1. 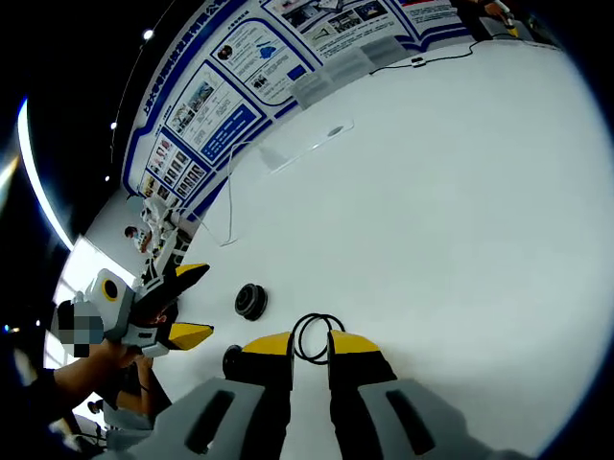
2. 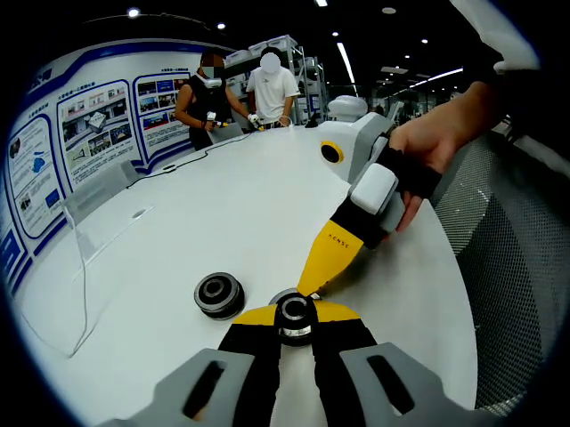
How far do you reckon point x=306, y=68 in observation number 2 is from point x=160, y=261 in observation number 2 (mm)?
3526 mm
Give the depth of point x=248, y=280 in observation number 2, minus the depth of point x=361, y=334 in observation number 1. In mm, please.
37 mm
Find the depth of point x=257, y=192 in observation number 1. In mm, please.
490 mm
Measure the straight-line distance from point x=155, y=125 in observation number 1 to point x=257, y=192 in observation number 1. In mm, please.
2870 mm
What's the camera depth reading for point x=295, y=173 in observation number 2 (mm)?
406 mm
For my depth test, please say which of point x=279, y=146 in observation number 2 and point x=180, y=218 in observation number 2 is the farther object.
Point x=279, y=146 in observation number 2
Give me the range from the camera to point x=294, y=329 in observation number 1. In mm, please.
173 mm
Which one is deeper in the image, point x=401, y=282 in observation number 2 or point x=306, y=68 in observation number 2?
Point x=306, y=68 in observation number 2
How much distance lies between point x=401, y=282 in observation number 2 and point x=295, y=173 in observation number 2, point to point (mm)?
320 mm
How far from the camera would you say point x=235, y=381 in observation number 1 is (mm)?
52 mm
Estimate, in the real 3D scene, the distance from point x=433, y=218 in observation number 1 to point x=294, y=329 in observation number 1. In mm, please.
157 mm
